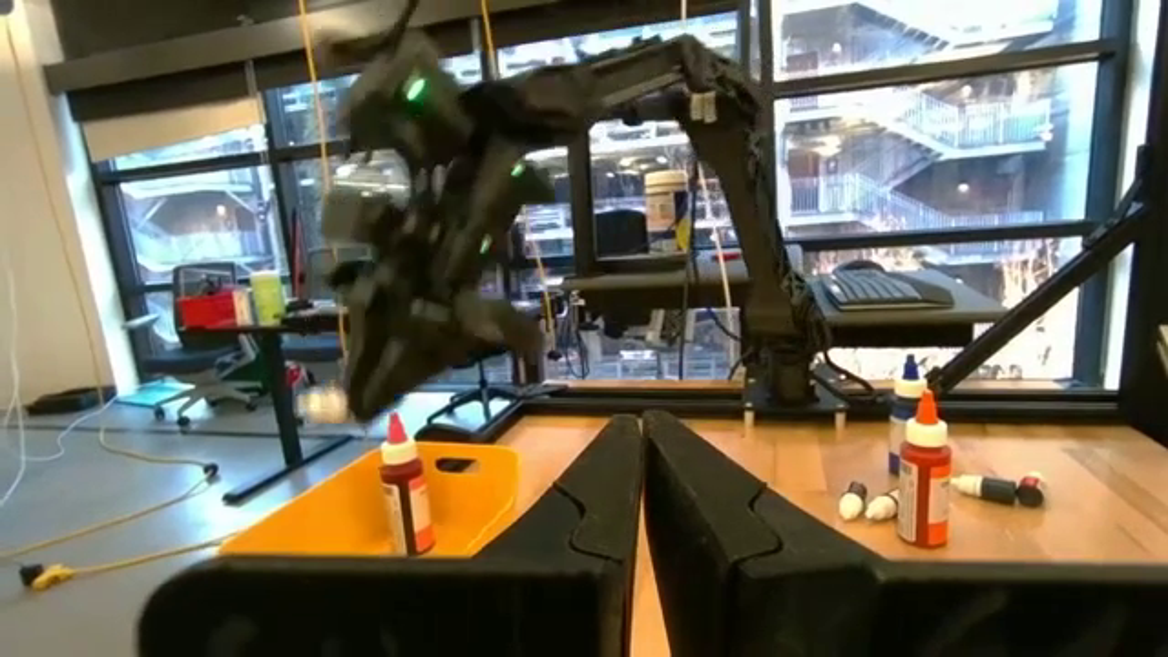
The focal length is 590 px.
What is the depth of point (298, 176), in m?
3.643
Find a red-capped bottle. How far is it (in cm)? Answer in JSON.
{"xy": [404, 477], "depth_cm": 48.0}
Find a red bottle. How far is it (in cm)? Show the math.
Location: (926, 457)
Edges: (922, 546), (927, 391)
Span in pixels = √((927 - 922)² + (546 - 391)²) = 155 px
Real span ≈ 11.9 cm
Distance = focal length × real span / span in pixels = 590 × 11.9 / 155 = 45.3 cm
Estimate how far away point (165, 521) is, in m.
2.516
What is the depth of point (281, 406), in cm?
308.3
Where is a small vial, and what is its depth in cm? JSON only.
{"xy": [853, 499], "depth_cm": 50.4}
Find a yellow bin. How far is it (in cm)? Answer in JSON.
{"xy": [331, 522], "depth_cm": 45.7}
